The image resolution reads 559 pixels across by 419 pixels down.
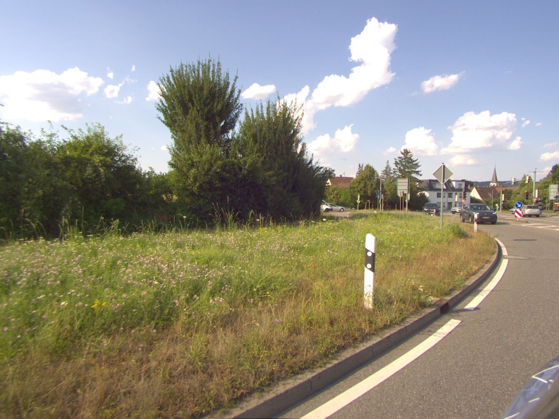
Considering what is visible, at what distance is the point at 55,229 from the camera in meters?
11.1

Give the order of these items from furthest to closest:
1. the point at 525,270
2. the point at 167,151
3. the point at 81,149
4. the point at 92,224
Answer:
the point at 167,151
the point at 81,149
the point at 92,224
the point at 525,270

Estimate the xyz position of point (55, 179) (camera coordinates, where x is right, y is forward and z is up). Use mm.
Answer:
(-7276, 10966, 934)

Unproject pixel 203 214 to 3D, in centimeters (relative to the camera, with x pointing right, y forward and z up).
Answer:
(-363, 1637, -26)

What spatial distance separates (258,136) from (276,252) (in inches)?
758

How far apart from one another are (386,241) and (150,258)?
630cm

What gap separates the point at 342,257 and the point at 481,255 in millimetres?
4362

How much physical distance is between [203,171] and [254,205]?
430 centimetres

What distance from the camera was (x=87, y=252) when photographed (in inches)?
210

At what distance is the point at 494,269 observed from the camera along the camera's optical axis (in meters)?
8.47

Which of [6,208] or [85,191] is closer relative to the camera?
[6,208]

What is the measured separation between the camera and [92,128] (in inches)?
529

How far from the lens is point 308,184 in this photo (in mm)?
24024

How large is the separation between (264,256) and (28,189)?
7811 millimetres

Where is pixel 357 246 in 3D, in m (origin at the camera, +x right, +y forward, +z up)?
(1.78, 8.00, -0.81)

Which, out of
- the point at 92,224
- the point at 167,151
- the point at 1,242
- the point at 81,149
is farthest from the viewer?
the point at 167,151

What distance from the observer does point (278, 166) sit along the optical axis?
70.1 feet

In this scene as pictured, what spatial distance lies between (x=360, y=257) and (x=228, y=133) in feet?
47.7

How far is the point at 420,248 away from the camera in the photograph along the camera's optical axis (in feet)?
30.0

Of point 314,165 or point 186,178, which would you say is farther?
point 314,165

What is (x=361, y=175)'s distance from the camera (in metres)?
76.4

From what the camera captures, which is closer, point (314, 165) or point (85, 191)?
point (85, 191)

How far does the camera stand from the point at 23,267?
13.3 feet
